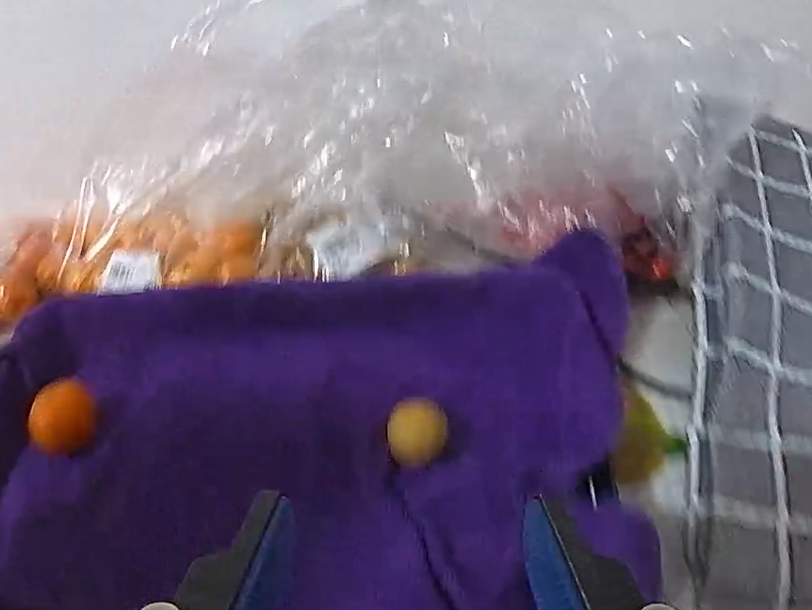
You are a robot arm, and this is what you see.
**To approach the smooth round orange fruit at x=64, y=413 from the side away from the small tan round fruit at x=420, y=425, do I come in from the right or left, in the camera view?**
Left.

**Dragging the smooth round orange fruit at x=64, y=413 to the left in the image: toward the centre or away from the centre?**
Away from the centre.

